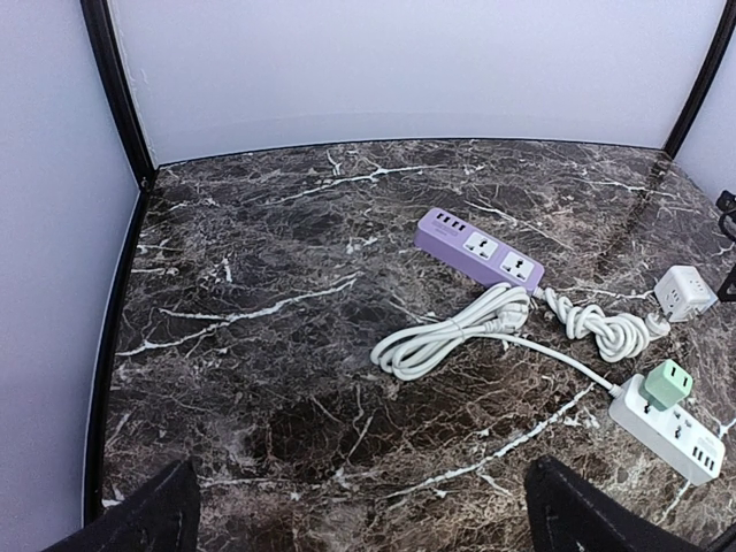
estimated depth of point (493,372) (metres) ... 0.38
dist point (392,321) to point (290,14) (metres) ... 0.45
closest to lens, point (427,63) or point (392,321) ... point (392,321)
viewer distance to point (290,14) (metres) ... 0.47
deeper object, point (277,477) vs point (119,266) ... point (119,266)
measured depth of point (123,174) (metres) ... 0.54
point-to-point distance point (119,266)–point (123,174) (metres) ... 0.16
